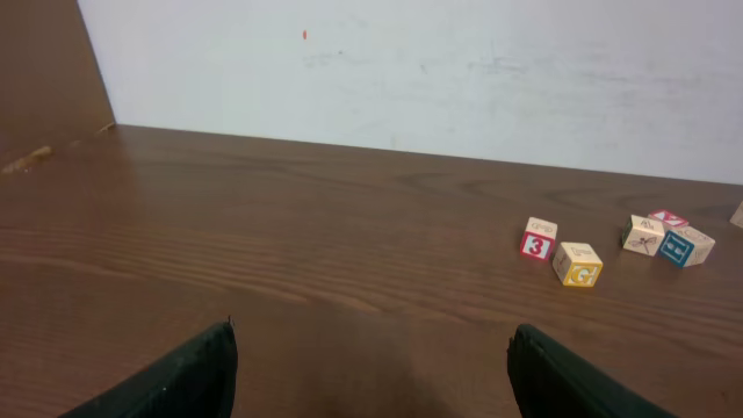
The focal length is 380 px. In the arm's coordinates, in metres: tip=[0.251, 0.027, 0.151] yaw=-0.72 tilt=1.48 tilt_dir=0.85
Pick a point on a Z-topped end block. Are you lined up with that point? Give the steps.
Z-topped end block: pixel (540, 236)
Spot straight below the gripper: below the image
Offset right in the image ≈ 0.175 m
Offset up in the image ≈ 0.245 m
Image right, in the arm's axes = (cos(yaw), sin(yaw)) = (cos(-0.72), sin(-0.72)) = (0.752, -0.659)
Image up, in the arm's axes = (-sin(yaw), cos(yaw)) = (0.659, 0.752)
Move = offset right · image right + offset up · image up = 0.175 · (0.752, -0.659) + 0.245 · (0.659, 0.752) = (0.293, 0.069) m
New position = tip + move = (0.251, 0.027) + (0.293, 0.069) = (0.544, 0.096) m
Distance to move = √(0.293² + 0.069²) = 0.301 m
Lined up (within 0.02 m)? 0.301 ≥ 0.02, so no
